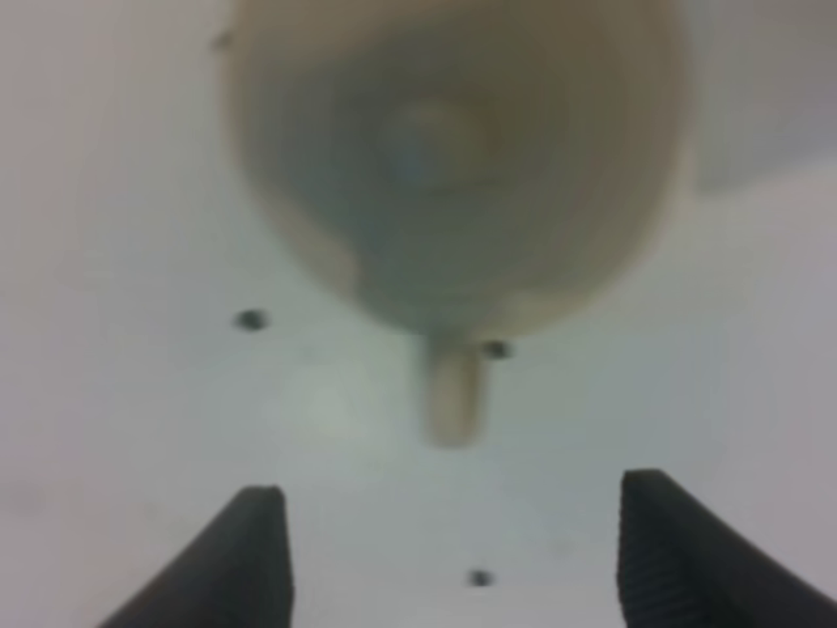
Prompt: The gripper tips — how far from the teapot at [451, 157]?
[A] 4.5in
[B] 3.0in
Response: A

